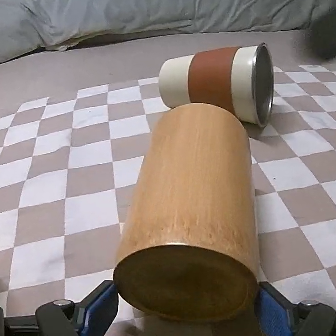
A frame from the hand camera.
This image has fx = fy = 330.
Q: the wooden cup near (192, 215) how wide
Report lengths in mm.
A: 60 millimeters
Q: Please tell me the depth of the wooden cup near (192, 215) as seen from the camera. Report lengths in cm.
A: 14 centimeters
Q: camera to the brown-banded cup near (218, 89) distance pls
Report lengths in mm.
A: 285 millimeters
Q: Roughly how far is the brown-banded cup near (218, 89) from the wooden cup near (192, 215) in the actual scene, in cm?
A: 19 centimeters
